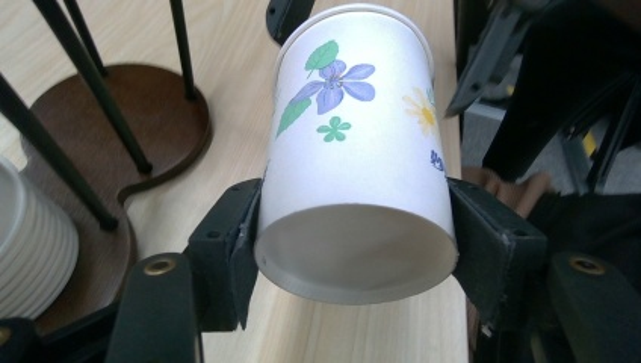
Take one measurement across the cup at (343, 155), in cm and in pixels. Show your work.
Physical size ≈ 4.4 cm
Edge pixels: (266, 166), (440, 143)
Size in pixels = √((440 − 266)² + (166 − 143)²) = 176 px
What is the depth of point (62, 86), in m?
0.214
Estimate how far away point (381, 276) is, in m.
0.083
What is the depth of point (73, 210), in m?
0.171
